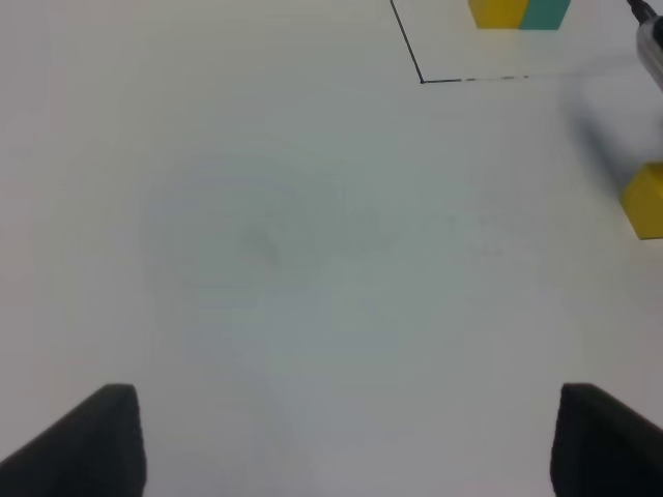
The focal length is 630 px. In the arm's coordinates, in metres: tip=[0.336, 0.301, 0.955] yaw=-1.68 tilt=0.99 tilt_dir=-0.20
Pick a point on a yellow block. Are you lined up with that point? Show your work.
Yellow block: pixel (643, 196)
Where the gripper would land, going straight down: below the image
Gap right in the image ≈ 0.236 m
Gap up in the image ≈ 0.226 m
Image right, in the arm's axes = (cos(yaw), sin(yaw)) = (cos(-1.68), sin(-1.68)) = (-0.109, -0.994)
Image up, in the arm's axes = (-sin(yaw), cos(yaw)) = (0.994, -0.109)
Move = gap right × image right + gap up × image up = 0.236 × (-0.109, -0.994) + 0.226 × (0.994, -0.109) = (0.199, -0.259) m
Goal = tip + move = (0.336, 0.301) + (0.199, -0.259) = (0.535, 0.042) m
Distance to move = √(0.199² + (-0.259)²) = 0.327 m
Lined up (within 0.02 m)? 0.327 ≥ 0.02, so no
